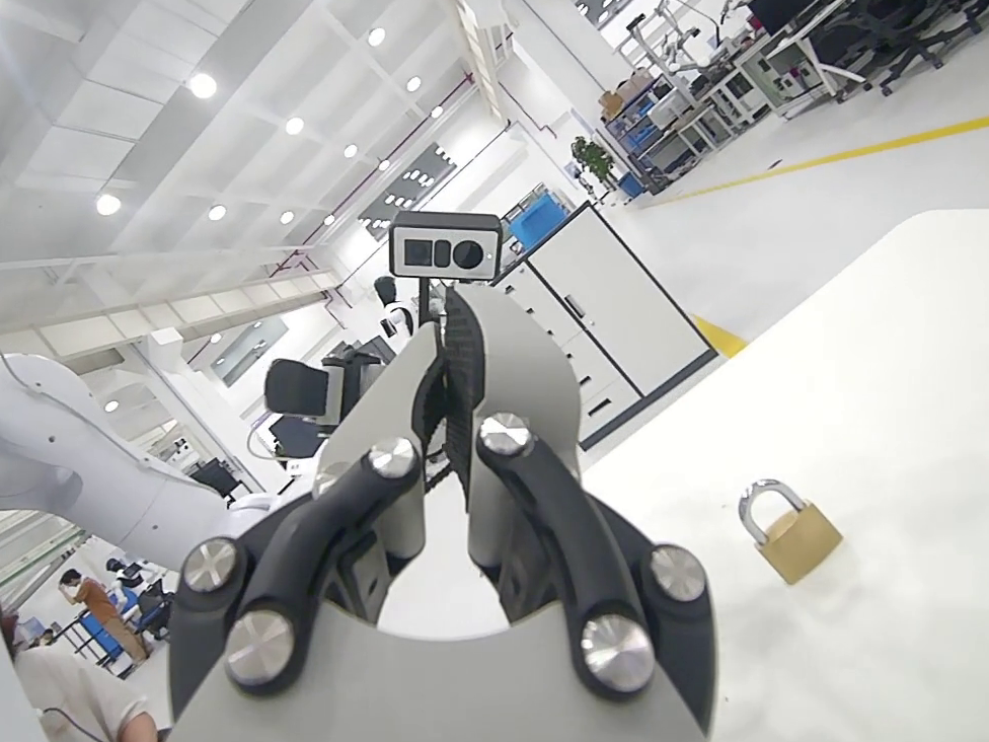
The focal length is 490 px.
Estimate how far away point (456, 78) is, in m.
6.87
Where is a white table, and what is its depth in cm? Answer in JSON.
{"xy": [934, 378], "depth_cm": 31.2}
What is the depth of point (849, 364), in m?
0.39
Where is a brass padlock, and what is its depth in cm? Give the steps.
Position in the image: (789, 533)
Edges: (756, 550), (810, 502)
Apparent size = sqrt((810 - 756)^2 + (550 - 502)^2) = 72 px
Actual size: about 4.3 cm
Depth = focal length * actual size / apparent size = 490 * 4.3 / 72 = 29.3 cm
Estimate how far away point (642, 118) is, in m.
5.73
